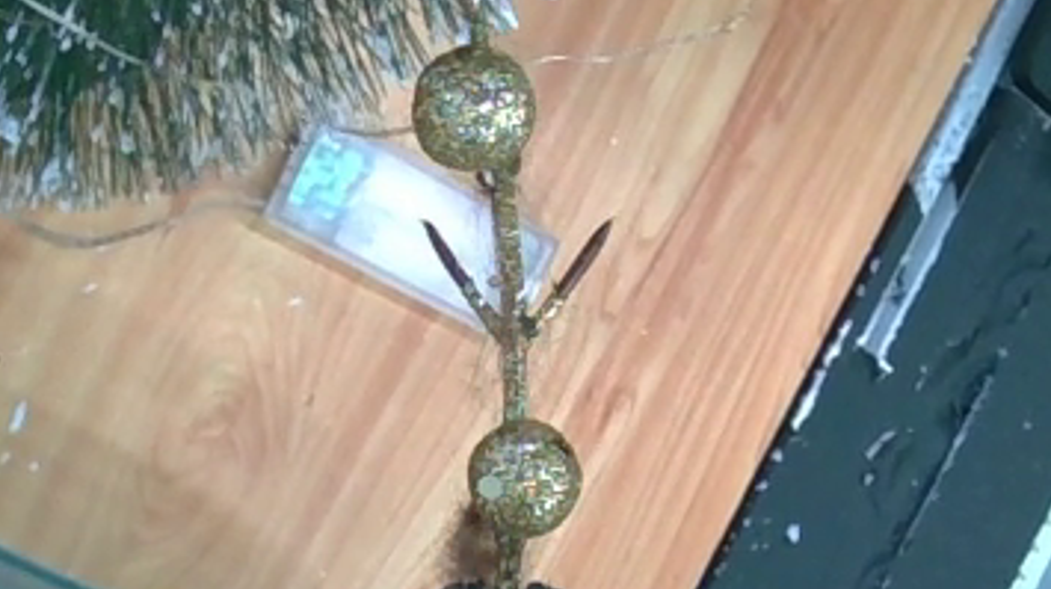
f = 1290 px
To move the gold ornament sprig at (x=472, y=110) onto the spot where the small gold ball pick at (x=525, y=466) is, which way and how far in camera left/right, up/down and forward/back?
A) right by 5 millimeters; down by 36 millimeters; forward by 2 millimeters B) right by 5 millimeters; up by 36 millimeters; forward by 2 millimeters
A) right by 5 millimeters; down by 36 millimeters; forward by 2 millimeters
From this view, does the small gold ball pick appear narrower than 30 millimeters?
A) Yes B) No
A) Yes
